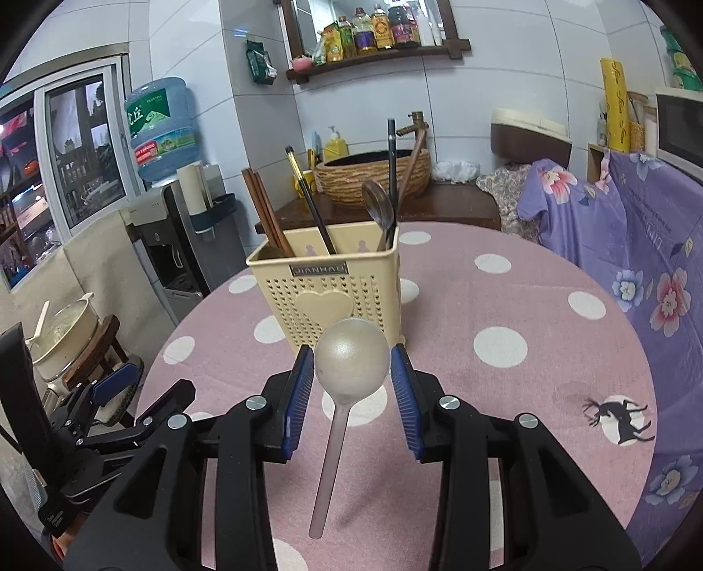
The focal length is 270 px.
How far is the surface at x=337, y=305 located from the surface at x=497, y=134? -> 85.7 centimetres
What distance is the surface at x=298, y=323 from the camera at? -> 28.1 centimetres
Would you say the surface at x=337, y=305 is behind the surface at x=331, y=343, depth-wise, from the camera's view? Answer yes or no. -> Yes
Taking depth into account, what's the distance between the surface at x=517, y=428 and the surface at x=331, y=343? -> 8.5 centimetres
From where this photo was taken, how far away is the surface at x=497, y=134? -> 71.1 centimetres
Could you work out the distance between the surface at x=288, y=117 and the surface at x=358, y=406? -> 116.6 centimetres
